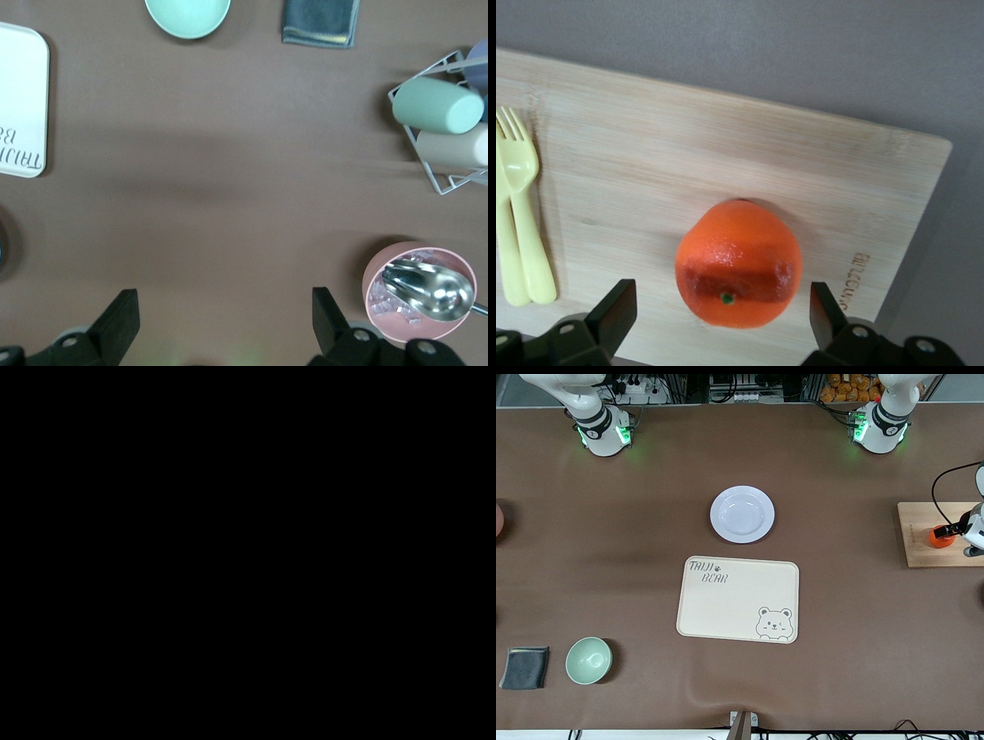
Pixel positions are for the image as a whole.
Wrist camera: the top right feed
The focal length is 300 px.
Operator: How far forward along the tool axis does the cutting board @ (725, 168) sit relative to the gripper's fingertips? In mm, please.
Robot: 34 millimetres.
